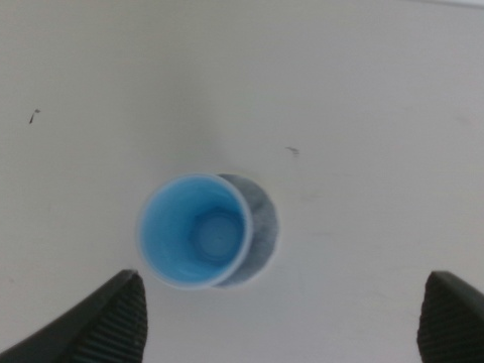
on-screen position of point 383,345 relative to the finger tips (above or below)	below
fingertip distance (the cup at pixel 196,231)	24.8 centimetres
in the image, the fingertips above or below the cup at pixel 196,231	below
